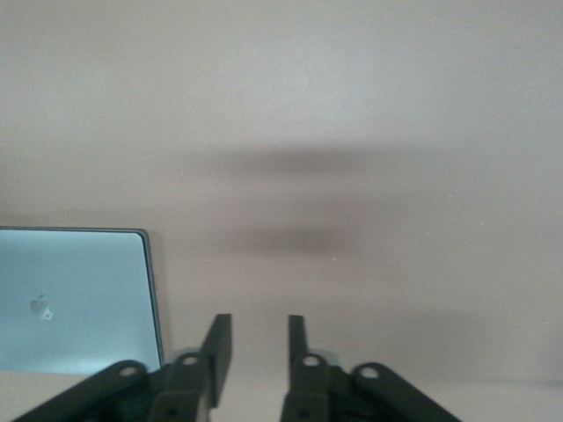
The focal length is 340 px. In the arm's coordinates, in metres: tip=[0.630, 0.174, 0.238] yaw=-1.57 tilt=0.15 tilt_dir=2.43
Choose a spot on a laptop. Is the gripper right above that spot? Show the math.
Laptop: pixel (79, 301)
Where the gripper would land: (292, 216)
Error right in the picture: about -0.278 m
Error up in the picture: about -0.115 m
Picture right, in the arm's axes = (cos(yaw), sin(yaw)) = (cos(-1.57), sin(-1.57)) = (0.001, -1.000)
Picture up, in the arm's axes = (-sin(yaw), cos(yaw)) = (1.000, 0.001)
Move = error right * picture right + error up * picture up = -0.278 * (0.001, -1.000) + (-0.115) * (1.000, 0.001) = (-0.115, 0.278) m
Goal = tip + move = (0.630, 0.174) + (-0.115, 0.278) = (0.515, 0.452) m
Distance to move = sqrt((-0.115)^2 + 0.278^2) = 0.301 m
Lined up (within 0.02 m)? 0.301 >= 0.02, so no
